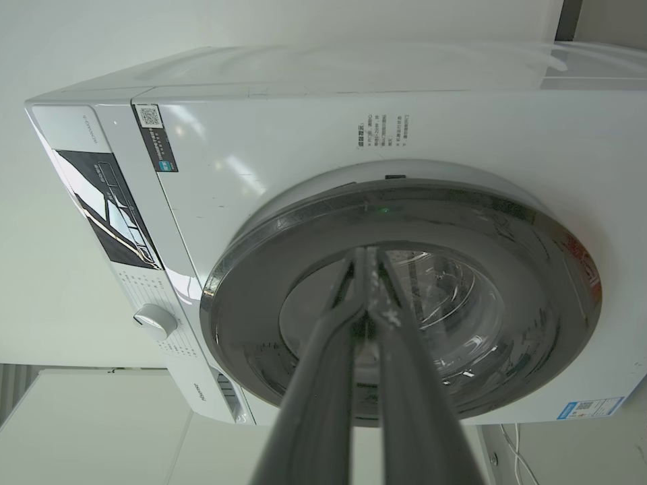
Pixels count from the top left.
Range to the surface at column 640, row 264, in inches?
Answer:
15.7 inches
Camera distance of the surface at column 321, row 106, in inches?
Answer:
12.2 inches
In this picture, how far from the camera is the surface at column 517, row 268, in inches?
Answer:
13.8 inches
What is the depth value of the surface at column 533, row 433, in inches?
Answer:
38.1 inches
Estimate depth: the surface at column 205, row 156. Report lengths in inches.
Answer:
13.4 inches
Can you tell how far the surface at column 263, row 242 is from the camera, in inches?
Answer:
13.0 inches
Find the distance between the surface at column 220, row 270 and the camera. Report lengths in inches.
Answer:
14.3 inches
